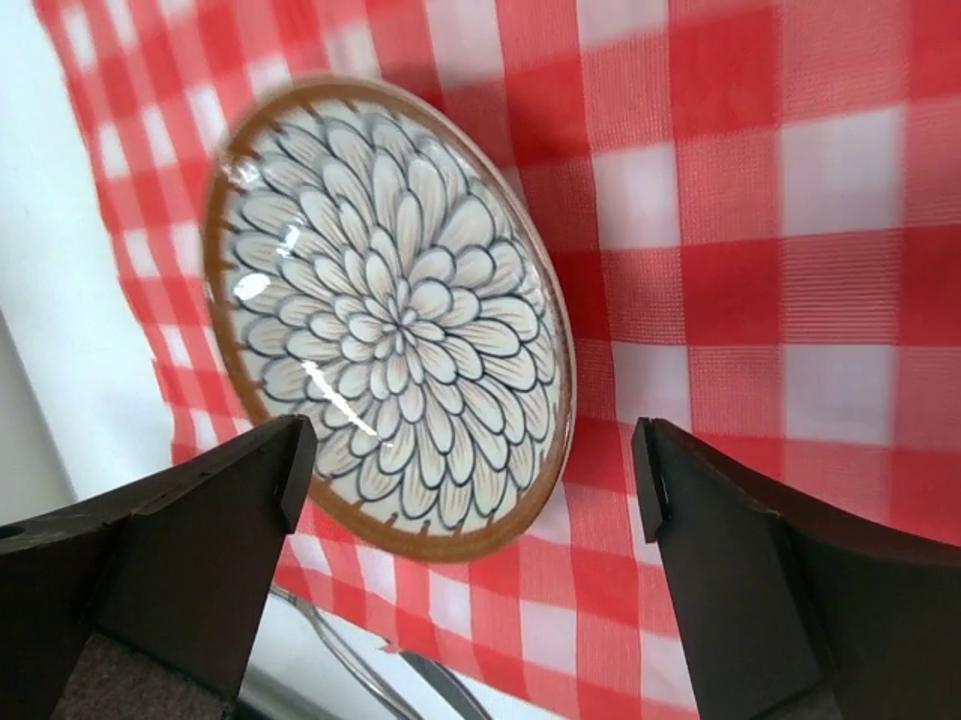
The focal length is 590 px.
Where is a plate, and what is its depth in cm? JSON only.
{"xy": [388, 303], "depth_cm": 26.6}
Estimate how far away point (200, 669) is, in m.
0.100
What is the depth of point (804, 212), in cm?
16.7
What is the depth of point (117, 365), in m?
0.472
